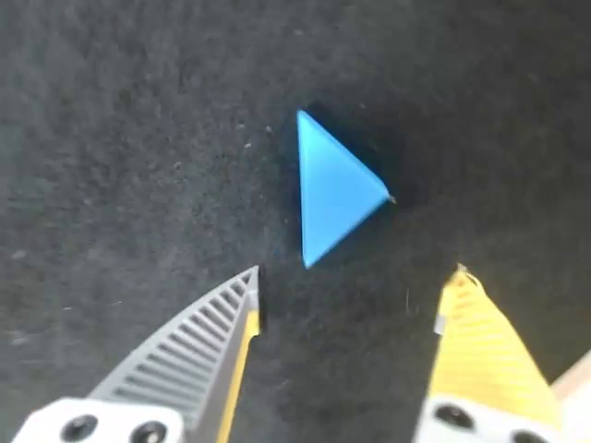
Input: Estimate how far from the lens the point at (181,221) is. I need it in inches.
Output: The depth is 5.2 inches.
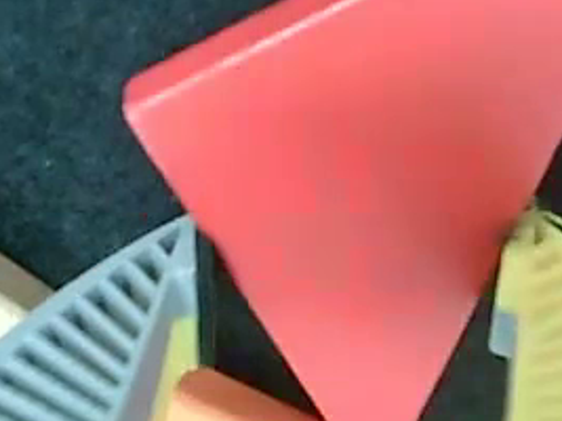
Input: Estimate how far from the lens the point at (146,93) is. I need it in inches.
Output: The depth is 4.1 inches.
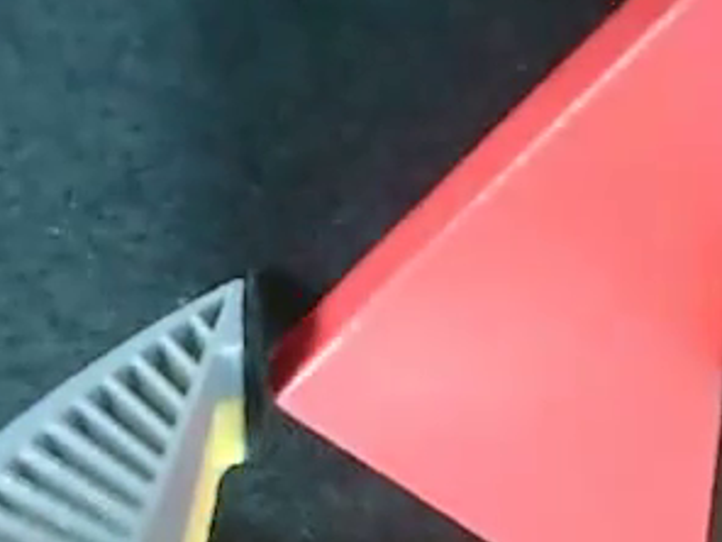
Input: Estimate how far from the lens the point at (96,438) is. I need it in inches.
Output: The depth is 4.0 inches.
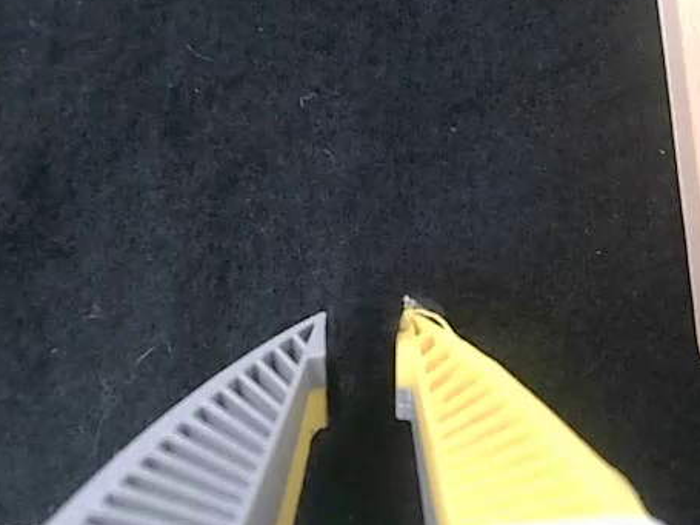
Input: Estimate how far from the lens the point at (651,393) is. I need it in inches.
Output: The depth is 5.5 inches.
